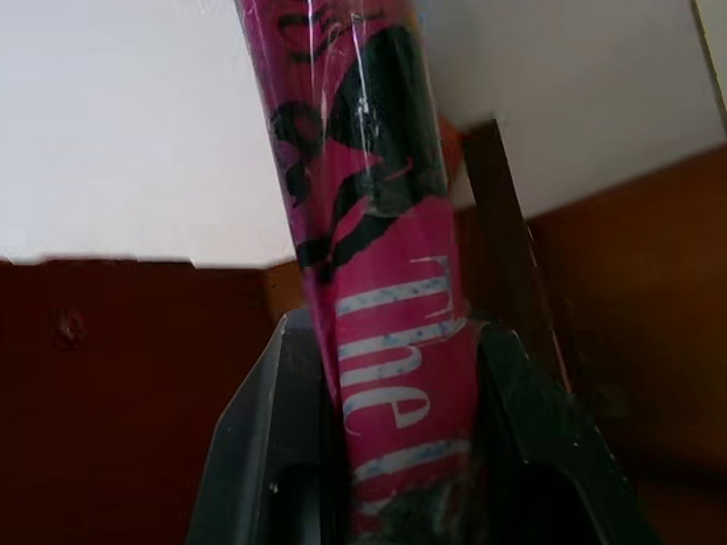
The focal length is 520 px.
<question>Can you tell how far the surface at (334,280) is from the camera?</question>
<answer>Approximately 6.3 cm</answer>
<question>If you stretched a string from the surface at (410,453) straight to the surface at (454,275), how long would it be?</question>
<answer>Approximately 2.2 cm</answer>
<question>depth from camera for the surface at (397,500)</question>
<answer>Approximately 6.0 cm</answer>
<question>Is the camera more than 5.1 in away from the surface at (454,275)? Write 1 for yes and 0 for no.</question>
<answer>0</answer>
